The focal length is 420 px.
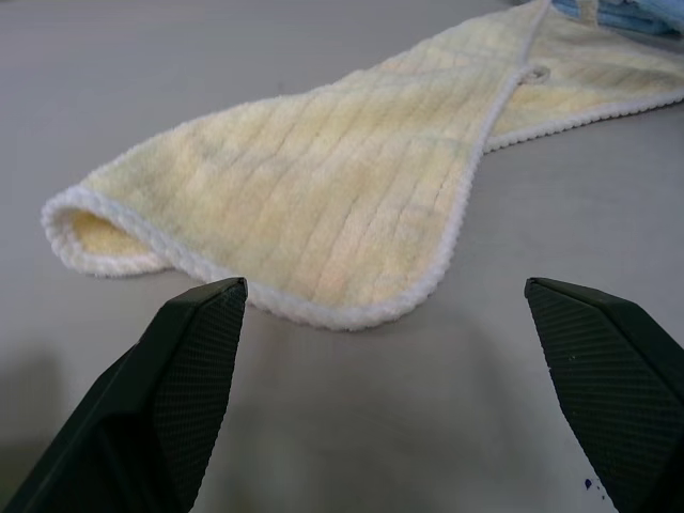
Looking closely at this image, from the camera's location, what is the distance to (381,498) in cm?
12.1

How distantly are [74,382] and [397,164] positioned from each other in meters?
0.17

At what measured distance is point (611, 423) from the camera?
2.80 inches

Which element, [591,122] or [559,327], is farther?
[591,122]

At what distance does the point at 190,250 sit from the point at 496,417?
0.12 m

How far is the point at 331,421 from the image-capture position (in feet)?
0.44

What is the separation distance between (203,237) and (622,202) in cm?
20.2

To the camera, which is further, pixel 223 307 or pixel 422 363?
pixel 422 363

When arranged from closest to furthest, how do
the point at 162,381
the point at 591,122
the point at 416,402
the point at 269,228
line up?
the point at 162,381 < the point at 416,402 < the point at 269,228 < the point at 591,122

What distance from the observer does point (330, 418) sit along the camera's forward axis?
13.5cm

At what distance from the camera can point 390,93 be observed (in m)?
0.25

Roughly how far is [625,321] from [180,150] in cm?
18.7

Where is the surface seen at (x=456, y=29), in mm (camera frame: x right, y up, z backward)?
(98, 195, -357)

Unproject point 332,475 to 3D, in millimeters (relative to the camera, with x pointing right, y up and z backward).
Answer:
(-3, -64, -124)

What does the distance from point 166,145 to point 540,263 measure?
17.7 centimetres

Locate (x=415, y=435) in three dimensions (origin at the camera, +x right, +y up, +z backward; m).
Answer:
(0.023, -0.056, -0.132)

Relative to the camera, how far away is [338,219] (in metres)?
0.19

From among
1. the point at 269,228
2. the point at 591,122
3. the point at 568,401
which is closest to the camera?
the point at 568,401

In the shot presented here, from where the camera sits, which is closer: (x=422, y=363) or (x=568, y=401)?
(x=568, y=401)

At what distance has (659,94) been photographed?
0.895 feet

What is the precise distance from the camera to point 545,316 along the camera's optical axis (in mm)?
96

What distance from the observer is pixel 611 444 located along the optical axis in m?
0.07
